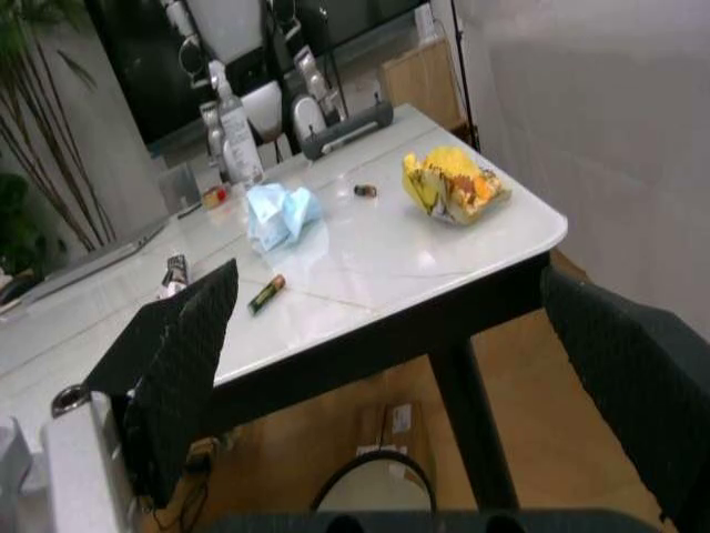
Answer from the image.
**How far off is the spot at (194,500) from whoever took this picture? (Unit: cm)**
Close to 137.2 cm.

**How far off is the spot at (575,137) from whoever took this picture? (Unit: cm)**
Close to 117.4 cm.

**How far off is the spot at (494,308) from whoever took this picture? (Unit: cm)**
Close to 26.0 cm.

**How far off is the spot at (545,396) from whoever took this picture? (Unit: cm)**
Close to 112.6 cm.

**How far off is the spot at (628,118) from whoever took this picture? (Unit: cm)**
Close to 91.2 cm.

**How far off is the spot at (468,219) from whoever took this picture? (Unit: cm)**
Close to 29.7 cm.

